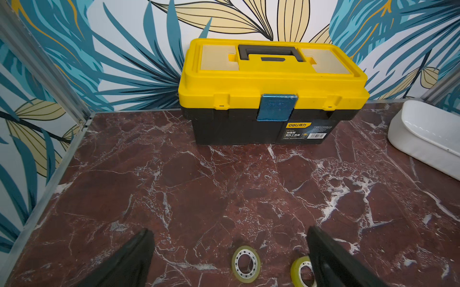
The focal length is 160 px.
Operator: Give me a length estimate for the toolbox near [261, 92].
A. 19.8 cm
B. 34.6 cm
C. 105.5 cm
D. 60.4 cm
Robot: B. 34.6 cm
